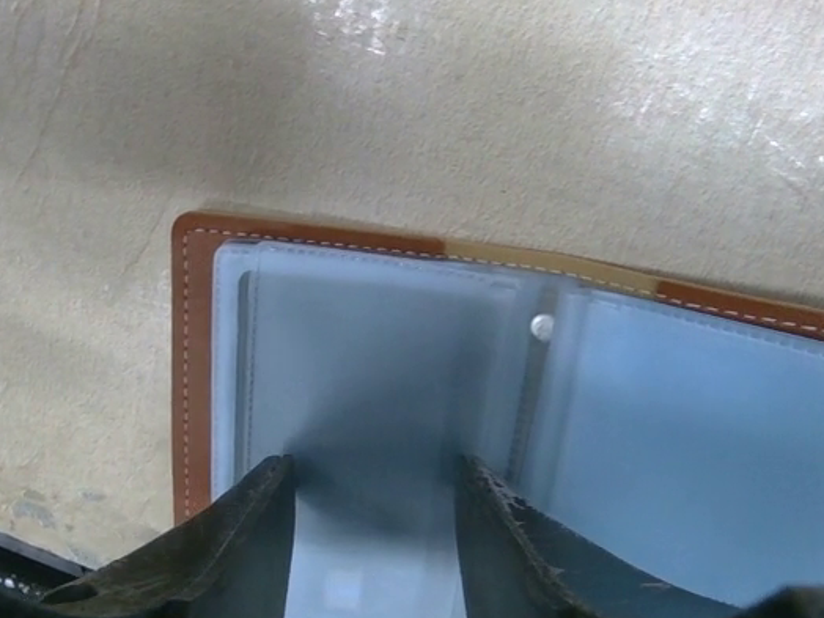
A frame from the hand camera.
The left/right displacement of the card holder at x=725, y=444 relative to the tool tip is 0.067 m right.
